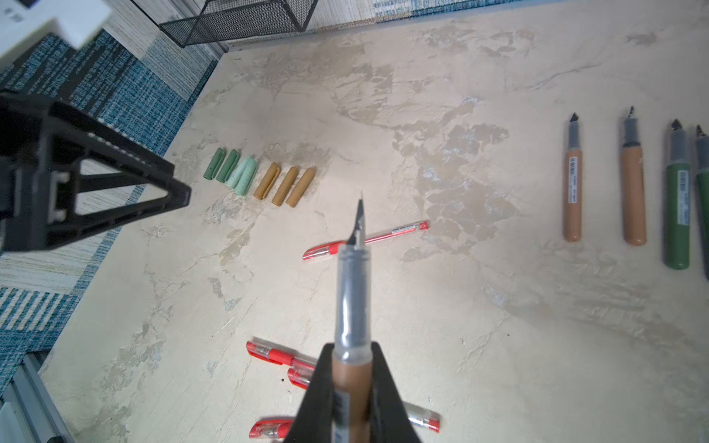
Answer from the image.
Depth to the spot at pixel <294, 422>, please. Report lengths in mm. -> From the viewpoint of this photo, the spot at pixel <294, 422> is 61 mm away.
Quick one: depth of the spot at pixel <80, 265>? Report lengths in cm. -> The depth of the spot at pixel <80, 265> is 51.6 cm.
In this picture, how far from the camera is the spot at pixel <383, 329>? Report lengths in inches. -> The spot at pixel <383, 329> appears at a camera distance of 9.8 in.
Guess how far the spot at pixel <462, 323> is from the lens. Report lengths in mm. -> Relative to the camera, the spot at pixel <462, 323> sits at a depth of 224 mm.
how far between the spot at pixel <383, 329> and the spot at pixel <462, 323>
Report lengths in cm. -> From the spot at pixel <383, 329> to the spot at pixel <462, 323> it is 7.4 cm.
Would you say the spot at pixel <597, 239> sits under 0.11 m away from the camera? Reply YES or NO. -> NO
